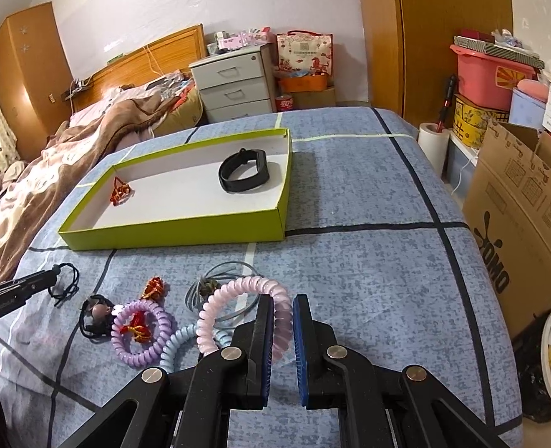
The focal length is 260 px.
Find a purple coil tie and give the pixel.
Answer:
[141, 336]

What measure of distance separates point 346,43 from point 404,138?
152.7 centimetres

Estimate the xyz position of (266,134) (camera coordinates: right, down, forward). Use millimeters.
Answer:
(-11, -106, 290)

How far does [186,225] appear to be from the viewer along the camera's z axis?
0.194 metres

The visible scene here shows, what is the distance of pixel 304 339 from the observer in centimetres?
7.8

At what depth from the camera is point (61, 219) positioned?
12.54 inches

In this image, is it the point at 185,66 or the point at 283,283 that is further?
the point at 185,66

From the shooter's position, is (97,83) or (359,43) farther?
(97,83)

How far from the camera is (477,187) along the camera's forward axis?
0.512 m

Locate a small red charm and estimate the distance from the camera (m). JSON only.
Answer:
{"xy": [155, 287], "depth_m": 0.182}

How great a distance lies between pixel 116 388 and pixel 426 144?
1116 millimetres

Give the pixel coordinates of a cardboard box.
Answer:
(533,217)

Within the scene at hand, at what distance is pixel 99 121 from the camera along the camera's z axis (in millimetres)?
1141

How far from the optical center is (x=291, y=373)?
12.6 centimetres

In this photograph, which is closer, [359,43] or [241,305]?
[241,305]

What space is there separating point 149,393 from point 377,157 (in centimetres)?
28.5

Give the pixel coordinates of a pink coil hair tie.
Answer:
(237, 292)

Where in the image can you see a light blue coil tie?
(178, 343)

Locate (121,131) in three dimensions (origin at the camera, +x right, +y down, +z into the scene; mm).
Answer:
(-551, -339, 761)

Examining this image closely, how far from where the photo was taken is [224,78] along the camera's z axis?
1.185 meters

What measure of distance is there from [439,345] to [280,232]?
137mm

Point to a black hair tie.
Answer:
(94,316)

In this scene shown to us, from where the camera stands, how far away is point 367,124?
1.083 ft
